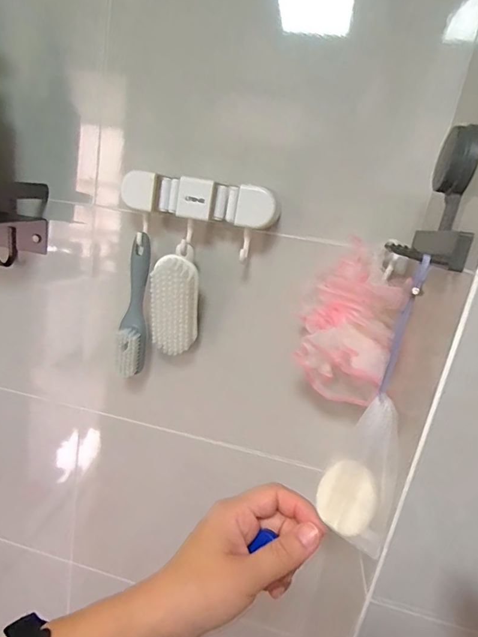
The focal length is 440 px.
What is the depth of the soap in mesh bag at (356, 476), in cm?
41.4
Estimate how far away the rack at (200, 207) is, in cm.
52.4
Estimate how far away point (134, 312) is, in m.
0.555
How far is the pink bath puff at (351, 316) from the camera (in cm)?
48.0
